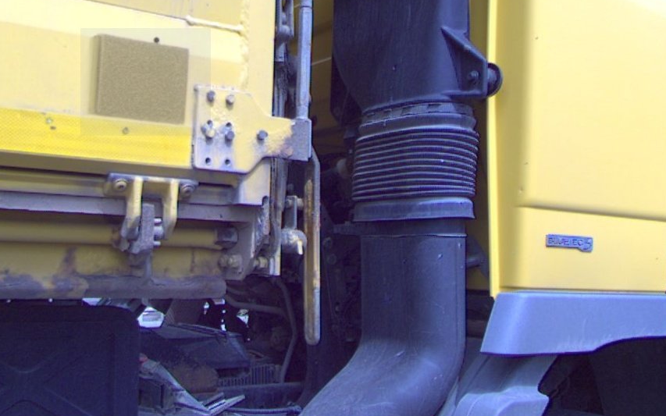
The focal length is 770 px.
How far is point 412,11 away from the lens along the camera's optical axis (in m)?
1.75

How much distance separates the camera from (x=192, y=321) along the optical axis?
3187 millimetres

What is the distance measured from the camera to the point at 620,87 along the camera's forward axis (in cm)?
168

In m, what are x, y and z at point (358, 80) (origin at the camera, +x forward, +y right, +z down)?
(1.94, 0.06, -0.30)

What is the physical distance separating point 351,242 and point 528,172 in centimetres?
41

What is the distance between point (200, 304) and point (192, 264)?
0.80ft

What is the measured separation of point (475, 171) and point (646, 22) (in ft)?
1.94

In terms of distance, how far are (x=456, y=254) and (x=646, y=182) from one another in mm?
468

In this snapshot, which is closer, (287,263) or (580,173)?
(580,173)

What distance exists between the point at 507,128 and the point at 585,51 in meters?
0.27

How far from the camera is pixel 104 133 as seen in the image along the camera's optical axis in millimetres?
1436

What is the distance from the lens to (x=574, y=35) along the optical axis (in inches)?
67.6

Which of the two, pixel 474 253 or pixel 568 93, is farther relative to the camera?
pixel 474 253

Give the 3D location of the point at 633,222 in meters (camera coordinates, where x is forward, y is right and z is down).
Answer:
(1.82, 0.66, 0.03)

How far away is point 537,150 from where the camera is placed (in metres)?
1.52

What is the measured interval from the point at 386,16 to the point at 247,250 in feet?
3.64

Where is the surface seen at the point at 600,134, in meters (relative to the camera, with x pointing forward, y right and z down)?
(1.66, 0.53, -0.14)

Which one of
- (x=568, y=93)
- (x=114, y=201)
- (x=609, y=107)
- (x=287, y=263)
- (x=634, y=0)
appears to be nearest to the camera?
(x=114, y=201)

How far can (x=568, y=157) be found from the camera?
1.71m

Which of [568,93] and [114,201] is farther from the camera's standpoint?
[568,93]

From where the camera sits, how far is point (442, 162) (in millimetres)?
1621

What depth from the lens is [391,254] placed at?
1.69 metres

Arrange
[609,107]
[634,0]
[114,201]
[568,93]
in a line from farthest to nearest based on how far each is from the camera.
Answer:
[634,0], [609,107], [568,93], [114,201]
